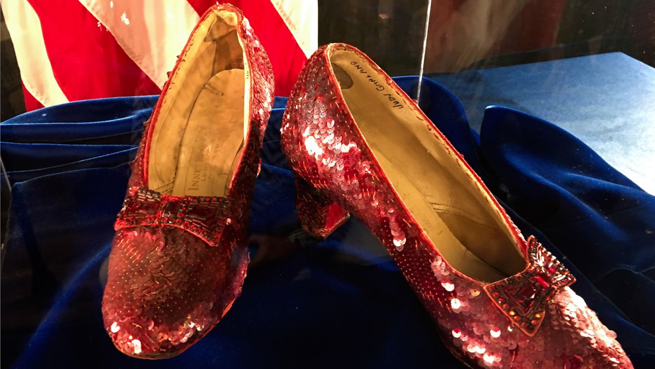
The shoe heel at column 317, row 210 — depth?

15.1in.

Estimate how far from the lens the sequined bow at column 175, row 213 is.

12.2in.

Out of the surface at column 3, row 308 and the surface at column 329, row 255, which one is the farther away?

The surface at column 329, row 255.

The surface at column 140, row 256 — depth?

11.9in.

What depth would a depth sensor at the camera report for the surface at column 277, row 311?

13.2in.

